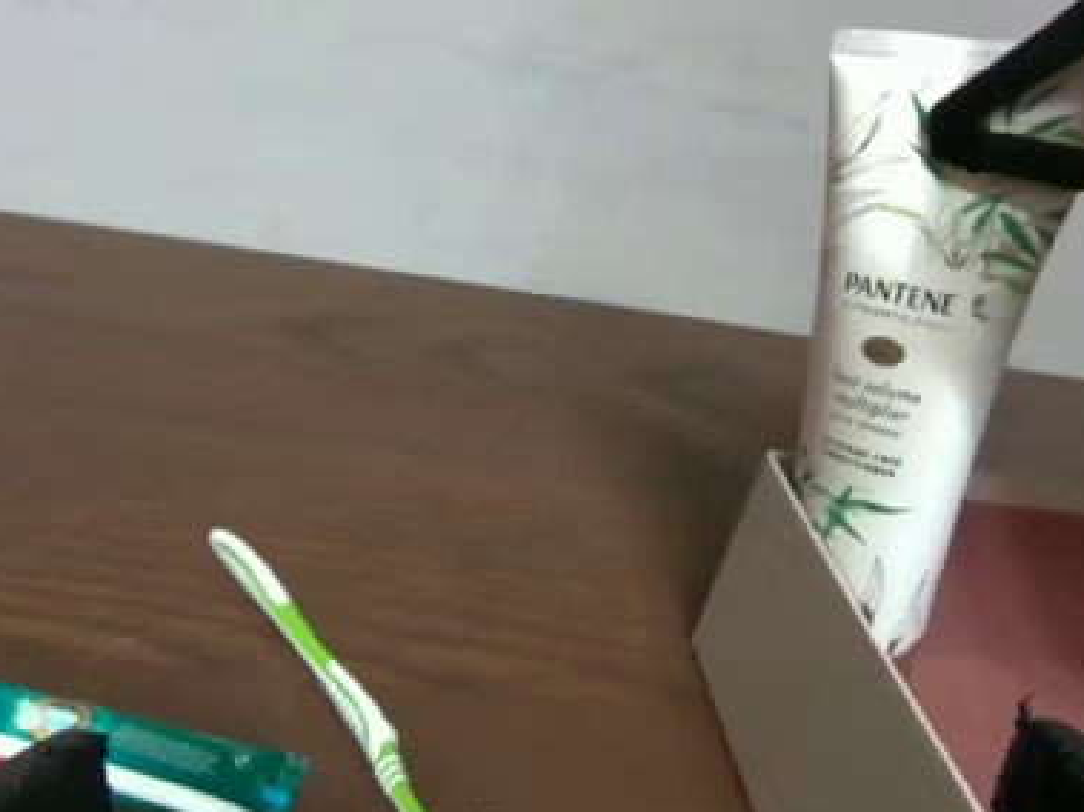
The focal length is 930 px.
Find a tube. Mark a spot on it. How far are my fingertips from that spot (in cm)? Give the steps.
Where the fingertips would meet: pixel (529, 774), depth ≈ 9.5 cm
Tube: pixel (942, 233), depth ≈ 25.2 cm
Forward = object depth - fingertip depth = 25.2 - 9.5 = 15.7 cm
Right of the fingertips ≈ 11.1 cm
Down from the fingertips ≈ -9.2 cm
Straight-line distance = √(forward² + right² + down²) = √(15.7² + 11.1² + (-9.2)²) = 21.3 cm
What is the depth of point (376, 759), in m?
0.284
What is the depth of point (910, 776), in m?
0.228
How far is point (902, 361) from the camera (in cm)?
26.5
